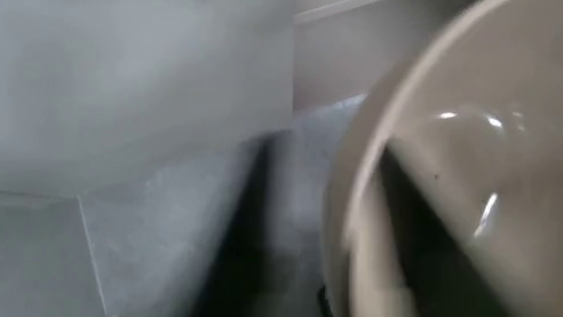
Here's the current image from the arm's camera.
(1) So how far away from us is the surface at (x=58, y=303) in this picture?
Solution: Roughly 59.5cm from the viewpoint.
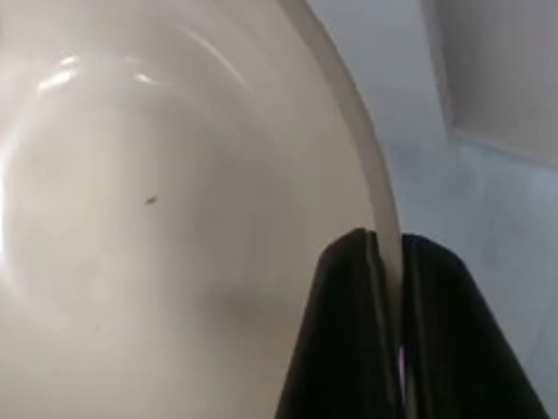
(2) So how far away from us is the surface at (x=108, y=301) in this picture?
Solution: Roughly 20.7cm from the viewpoint.
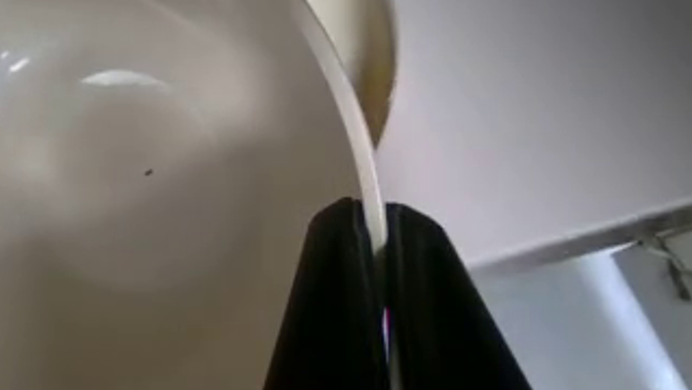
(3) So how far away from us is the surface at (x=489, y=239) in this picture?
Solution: Roughly 24.2cm from the viewpoint.
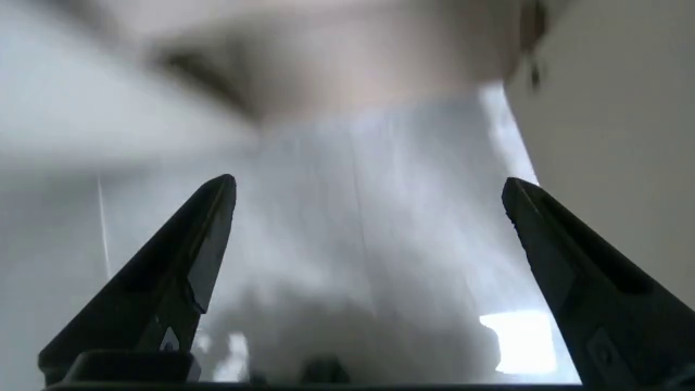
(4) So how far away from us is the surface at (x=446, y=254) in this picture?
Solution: Roughly 66.4cm from the viewpoint.
